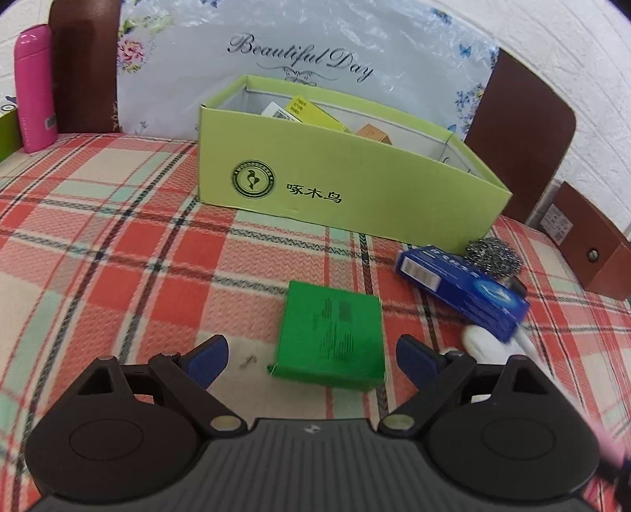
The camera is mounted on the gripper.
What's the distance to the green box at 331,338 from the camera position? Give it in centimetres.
It's roughly 16.1 centimetres from the lens.
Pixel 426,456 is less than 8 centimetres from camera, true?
yes
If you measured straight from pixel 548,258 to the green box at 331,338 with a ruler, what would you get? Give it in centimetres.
The distance is about 41.3 centimetres.
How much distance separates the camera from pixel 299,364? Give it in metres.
0.147 metres or so.
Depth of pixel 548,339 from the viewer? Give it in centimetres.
About 23.6 centimetres.
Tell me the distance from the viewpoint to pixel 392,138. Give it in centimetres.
Depth: 34.1 centimetres.
